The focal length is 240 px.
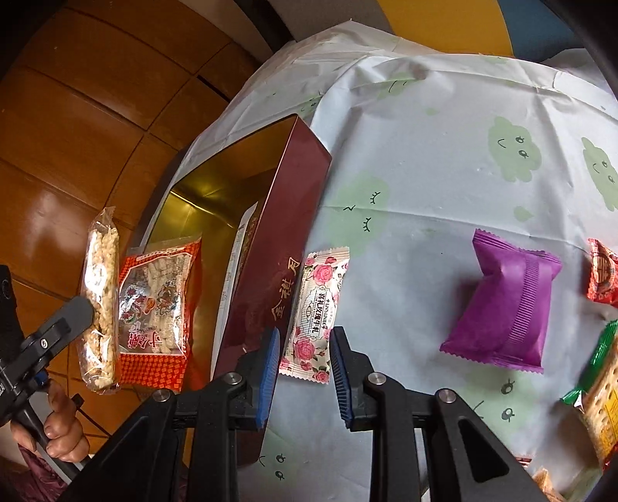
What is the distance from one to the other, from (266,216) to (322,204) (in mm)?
60

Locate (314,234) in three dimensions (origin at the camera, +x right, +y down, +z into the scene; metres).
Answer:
(0.008, -0.026, 0.171)

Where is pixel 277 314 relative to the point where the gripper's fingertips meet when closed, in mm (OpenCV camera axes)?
(-17, -9, 15)

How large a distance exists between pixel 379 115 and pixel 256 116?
0.261 metres

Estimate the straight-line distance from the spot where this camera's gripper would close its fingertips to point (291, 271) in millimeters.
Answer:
43

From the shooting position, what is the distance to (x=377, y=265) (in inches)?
5.44

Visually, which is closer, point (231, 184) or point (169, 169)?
point (231, 184)

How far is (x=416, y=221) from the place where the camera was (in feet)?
0.433

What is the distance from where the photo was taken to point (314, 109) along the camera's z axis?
230mm

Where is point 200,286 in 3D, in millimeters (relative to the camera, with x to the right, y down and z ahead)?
(-119, 20, 257)

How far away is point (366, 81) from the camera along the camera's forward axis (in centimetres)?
19.8

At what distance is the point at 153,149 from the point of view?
2.513 ft

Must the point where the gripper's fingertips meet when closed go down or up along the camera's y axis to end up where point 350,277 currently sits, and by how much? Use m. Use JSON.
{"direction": "up", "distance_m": 0.032}

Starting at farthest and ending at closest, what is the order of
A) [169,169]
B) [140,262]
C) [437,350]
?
[169,169] → [140,262] → [437,350]

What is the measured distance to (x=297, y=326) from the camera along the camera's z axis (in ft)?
0.454

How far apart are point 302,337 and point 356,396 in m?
0.069

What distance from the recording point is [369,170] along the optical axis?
162mm

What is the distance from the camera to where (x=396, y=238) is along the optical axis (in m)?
0.136

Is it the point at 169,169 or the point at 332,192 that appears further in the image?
the point at 169,169

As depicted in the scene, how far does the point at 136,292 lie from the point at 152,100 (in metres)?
0.976

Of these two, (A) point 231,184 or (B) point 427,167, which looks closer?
(B) point 427,167

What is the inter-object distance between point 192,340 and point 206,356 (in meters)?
0.033

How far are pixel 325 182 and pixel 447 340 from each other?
144mm

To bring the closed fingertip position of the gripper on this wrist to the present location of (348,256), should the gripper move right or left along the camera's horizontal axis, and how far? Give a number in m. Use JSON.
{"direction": "right", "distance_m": 0.027}

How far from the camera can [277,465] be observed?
0.124 m

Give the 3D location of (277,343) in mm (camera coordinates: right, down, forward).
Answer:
(-12, 34, 105)

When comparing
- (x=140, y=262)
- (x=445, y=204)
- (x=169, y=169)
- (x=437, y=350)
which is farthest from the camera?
(x=169, y=169)
